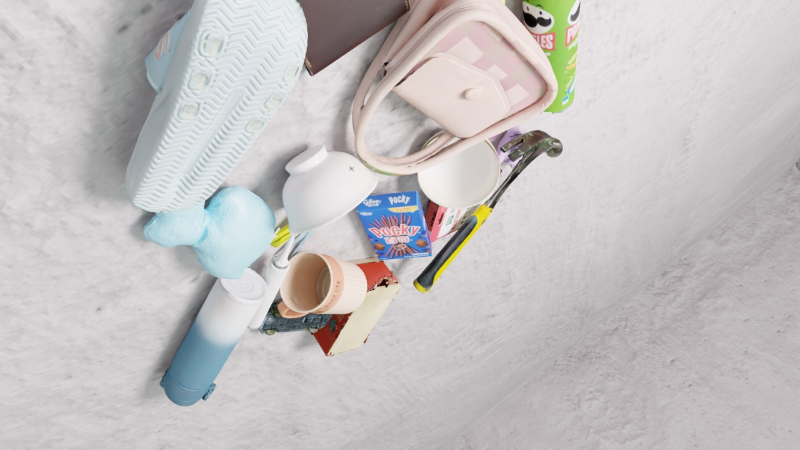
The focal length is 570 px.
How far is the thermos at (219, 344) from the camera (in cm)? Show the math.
Edges: (251, 269), (177, 405)
Real size across the view ≈ 20.3 cm
Apparent size = √((251 − 177)² + (405 − 269)²) = 155 px
Depth = focal length × real size ÷ apparent size = 570 × 20.3 ÷ 155 = 74.7 cm
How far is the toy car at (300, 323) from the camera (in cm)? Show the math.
Edges: (267, 313), (324, 326)
Real size across the view ≈ 8.9 cm
Apparent size = √((324 − 267)² + (326 − 313)²) = 58 px
Depth = focal length × real size ÷ apparent size = 570 × 8.9 ÷ 58 = 87.5 cm
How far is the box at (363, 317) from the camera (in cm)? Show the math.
Edges: (384, 262), (324, 354)
Real size across the view ≈ 17.8 cm
Apparent size = √((384 − 324)² + (354 − 262)²) = 110 px
Depth = focal length × real size ÷ apparent size = 570 × 17.8 ÷ 110 = 92.2 cm
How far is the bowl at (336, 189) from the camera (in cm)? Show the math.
Edges: (282, 188), (374, 188)
Real size across the view ≈ 10.3 cm
Apparent size = 374 − 282 = 92 px
Depth = focal length × real size ÷ apparent size = 570 × 10.3 ÷ 92 = 63.8 cm
